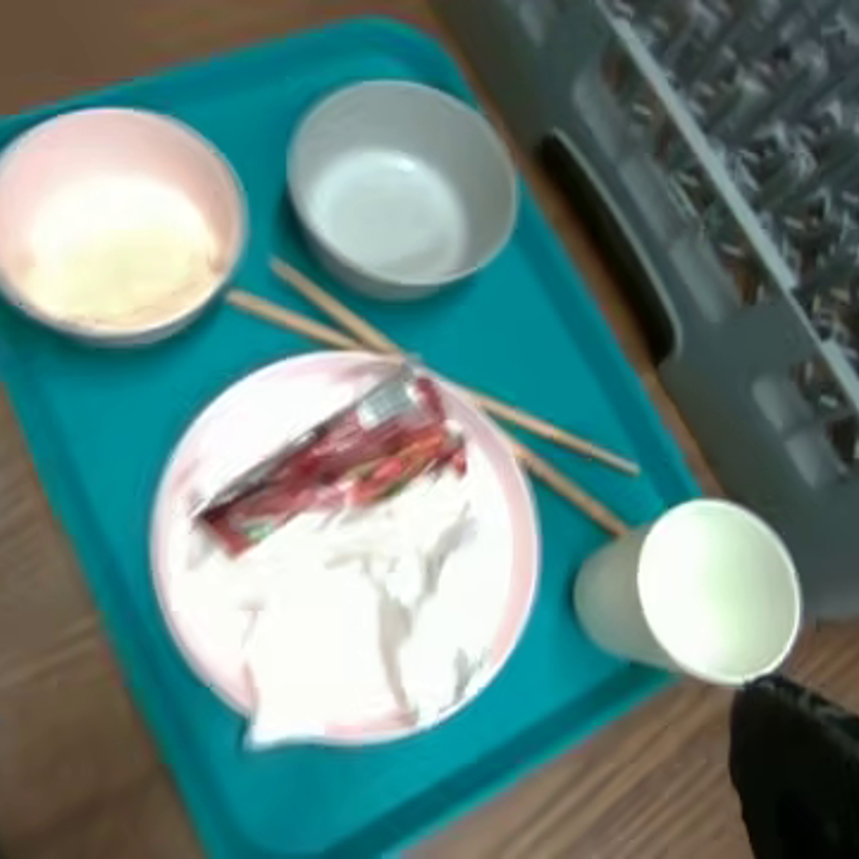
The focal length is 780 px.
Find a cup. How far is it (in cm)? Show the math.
Pixel: (688, 597)
Endpoints: (668, 670), (718, 500)
Span in pixels = sqrt((718 - 668)^2 + (670 - 500)^2) = 177 px
True span ≈ 7.7 cm
Distance from the camera = focal length * true span / span in pixels = 780 * 7.7 / 177 = 33.9 cm
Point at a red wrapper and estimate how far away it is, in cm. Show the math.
Pixel: (387, 442)
Endpoints: (233, 553), (446, 411)
Span in pixels = sqrt((446 - 233)^2 + (553 - 411)^2) = 256 px
True span ≈ 12.4 cm
Distance from the camera = focal length * true span / span in pixels = 780 * 12.4 / 256 = 37.8 cm
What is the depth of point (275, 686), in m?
0.36
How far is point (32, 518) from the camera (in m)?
0.37
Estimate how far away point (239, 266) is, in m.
0.42
